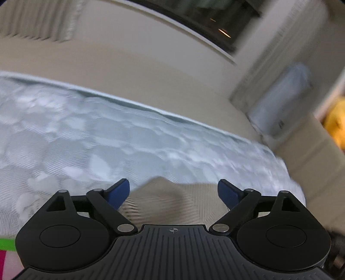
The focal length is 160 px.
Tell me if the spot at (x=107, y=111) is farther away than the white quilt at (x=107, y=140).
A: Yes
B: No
A: Yes
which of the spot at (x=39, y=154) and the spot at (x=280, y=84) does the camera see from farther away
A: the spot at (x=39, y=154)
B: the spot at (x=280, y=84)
B: the spot at (x=280, y=84)
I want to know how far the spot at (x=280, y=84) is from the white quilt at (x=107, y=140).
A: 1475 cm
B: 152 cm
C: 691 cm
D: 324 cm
B: 152 cm
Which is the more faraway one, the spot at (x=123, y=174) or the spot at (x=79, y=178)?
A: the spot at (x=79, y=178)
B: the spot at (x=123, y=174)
B: the spot at (x=123, y=174)
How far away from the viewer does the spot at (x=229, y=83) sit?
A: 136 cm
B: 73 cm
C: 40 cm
A: 136 cm
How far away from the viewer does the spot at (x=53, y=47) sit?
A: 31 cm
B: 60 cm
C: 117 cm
B: 60 cm
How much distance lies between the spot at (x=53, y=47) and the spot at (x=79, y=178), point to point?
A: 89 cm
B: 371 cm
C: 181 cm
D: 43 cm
A: 89 cm
